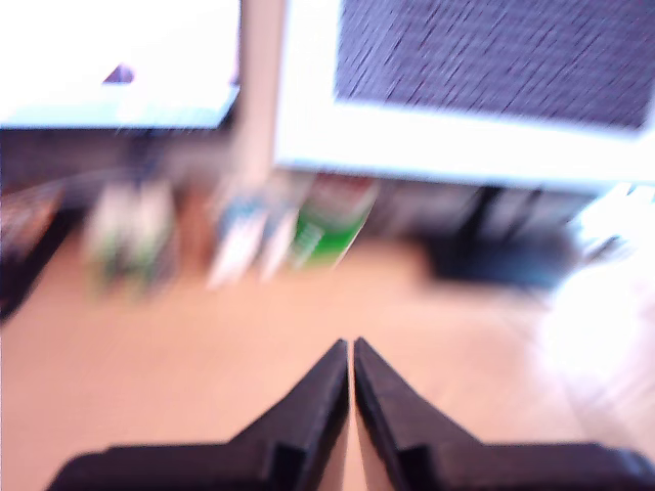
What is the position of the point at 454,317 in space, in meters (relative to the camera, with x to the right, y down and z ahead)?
(0.146, 0.080, 0.586)

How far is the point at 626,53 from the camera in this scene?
1.638 ft

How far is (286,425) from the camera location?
8.5 cm

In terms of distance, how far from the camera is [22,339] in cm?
46.0

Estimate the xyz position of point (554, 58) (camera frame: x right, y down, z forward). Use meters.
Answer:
(0.227, -0.208, 0.493)

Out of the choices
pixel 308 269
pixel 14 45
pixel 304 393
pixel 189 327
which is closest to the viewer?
pixel 304 393

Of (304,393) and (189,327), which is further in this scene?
(189,327)

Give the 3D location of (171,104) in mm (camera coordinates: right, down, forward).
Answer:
(-181, -162, 501)

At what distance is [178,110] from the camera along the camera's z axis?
507mm

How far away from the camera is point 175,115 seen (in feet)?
1.66

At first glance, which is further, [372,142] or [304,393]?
[372,142]

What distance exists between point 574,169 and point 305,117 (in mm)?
310

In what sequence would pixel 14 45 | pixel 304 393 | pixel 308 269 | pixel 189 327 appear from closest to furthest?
pixel 304 393
pixel 14 45
pixel 189 327
pixel 308 269

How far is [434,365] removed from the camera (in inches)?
19.27

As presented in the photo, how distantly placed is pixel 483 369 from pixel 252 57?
1.310 feet

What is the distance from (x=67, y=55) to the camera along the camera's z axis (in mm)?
428

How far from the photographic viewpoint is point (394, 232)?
611 mm

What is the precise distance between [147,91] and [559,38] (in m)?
0.43

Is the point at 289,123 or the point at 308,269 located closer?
the point at 289,123

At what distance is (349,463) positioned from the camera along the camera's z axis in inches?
14.02

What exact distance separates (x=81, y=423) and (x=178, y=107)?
0.33 m

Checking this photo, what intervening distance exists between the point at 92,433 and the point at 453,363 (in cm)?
34.3

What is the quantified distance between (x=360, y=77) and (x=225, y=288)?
29.9 cm
